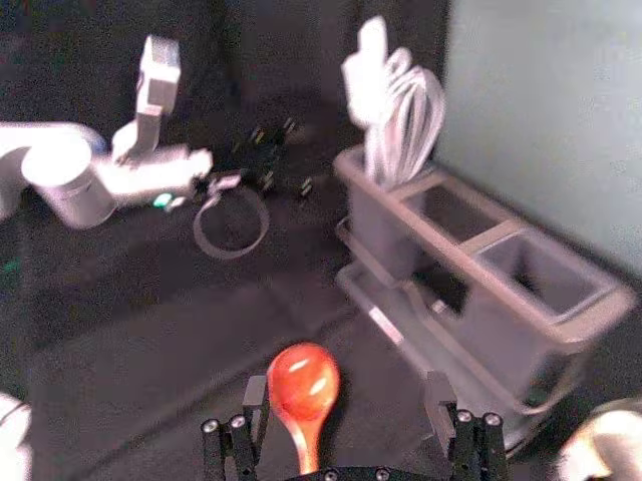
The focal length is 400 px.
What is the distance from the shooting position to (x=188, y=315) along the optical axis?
0.44m

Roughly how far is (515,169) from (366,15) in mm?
471

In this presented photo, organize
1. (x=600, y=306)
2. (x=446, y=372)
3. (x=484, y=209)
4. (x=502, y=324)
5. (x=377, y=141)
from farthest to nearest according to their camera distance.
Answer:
(x=446, y=372) > (x=377, y=141) > (x=484, y=209) > (x=502, y=324) > (x=600, y=306)

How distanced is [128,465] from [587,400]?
15.68 inches

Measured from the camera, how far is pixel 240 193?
1.985ft

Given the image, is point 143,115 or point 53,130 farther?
point 53,130

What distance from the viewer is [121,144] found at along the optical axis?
0.39 metres

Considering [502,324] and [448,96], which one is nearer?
[502,324]

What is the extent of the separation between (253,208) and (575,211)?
652 mm

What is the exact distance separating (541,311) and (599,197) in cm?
67.3

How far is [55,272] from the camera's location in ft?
1.66

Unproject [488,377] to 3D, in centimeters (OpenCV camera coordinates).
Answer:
(12.2, 9.9, 28.6)

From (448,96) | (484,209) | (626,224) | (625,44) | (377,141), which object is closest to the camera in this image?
(484,209)

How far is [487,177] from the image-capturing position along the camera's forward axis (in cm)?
95.6

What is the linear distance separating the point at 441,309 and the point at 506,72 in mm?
614

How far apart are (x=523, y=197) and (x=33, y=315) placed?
92.3cm

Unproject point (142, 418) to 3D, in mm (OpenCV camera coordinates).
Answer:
(-161, 161, 356)

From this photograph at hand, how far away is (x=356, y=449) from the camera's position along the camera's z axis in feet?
1.07

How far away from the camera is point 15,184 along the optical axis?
0.41 metres

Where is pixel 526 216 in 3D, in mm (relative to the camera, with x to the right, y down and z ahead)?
(270, -32, 515)

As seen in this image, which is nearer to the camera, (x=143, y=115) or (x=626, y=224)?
(x=143, y=115)

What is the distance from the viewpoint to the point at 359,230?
0.39 m

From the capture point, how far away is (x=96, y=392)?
377 mm
